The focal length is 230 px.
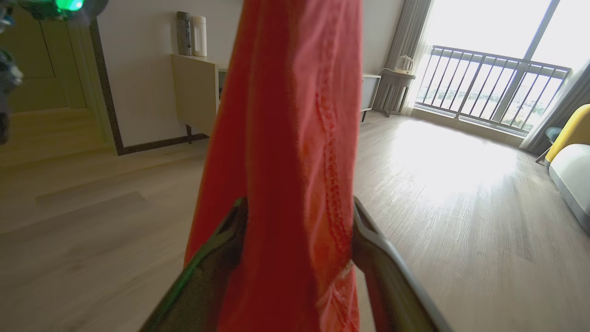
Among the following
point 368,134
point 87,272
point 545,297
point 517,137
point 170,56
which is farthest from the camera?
point 517,137

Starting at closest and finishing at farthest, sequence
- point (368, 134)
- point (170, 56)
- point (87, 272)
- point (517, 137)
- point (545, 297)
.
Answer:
point (87, 272) → point (545, 297) → point (170, 56) → point (368, 134) → point (517, 137)

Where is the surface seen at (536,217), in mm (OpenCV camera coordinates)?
(1375, 298, 1236)

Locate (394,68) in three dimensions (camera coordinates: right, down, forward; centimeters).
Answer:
(140.0, -135.2, 314.9)

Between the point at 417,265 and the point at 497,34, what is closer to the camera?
the point at 417,265

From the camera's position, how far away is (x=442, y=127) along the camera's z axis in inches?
118.16

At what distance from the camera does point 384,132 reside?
2.336m

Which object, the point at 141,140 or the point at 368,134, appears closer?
the point at 141,140

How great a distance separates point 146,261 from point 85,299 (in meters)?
0.161

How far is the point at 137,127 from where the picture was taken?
127.7 cm

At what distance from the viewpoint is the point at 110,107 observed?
115.4 centimetres

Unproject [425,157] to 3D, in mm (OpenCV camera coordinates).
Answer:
(1069, -58, 1849)

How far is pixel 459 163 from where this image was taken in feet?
6.120

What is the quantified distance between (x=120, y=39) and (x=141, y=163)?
609 millimetres

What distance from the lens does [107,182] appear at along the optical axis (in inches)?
39.50

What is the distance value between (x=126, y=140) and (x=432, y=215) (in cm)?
168.1

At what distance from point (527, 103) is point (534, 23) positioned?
955 mm

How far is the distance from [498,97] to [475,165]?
1.782m

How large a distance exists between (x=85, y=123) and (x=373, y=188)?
1980mm

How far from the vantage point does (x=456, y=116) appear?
307.9 centimetres

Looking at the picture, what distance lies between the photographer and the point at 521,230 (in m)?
1.102

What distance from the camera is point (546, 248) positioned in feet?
3.262
